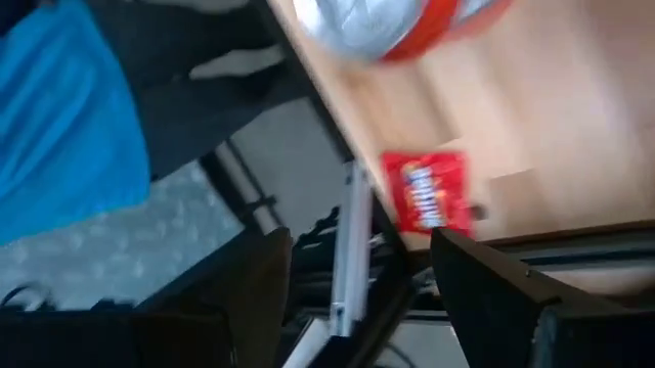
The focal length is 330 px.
Find the real distance, not the image one, between the spot at pixel (356, 293) and the spot at pixel (219, 234). -> 165 cm
distance from camera to the loose red candy packet at (428, 191)? -> 28 cm
So how far away from us is the spot at pixel (486, 180) in this picture? -> 25 cm
